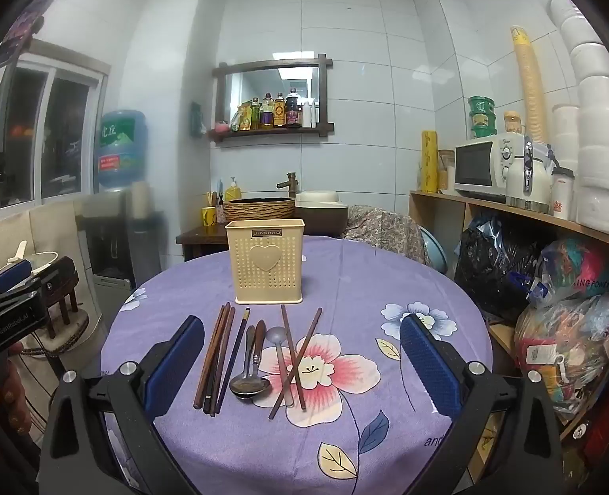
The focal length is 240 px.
Point x=402, y=136 has a depth from the camera of 4 ft.
Point x=223, y=92 and point x=216, y=220 are 3 ft apart.
The range from the camera to point x=216, y=220 is 5 ft.
Seen from the camera, point x=223, y=92 lies at a depth of 4 ft.
Given point x=182, y=393 and point x=225, y=135, the farther one from the lens is point x=225, y=135.
The camera depth at point x=172, y=133 is 3 ft.
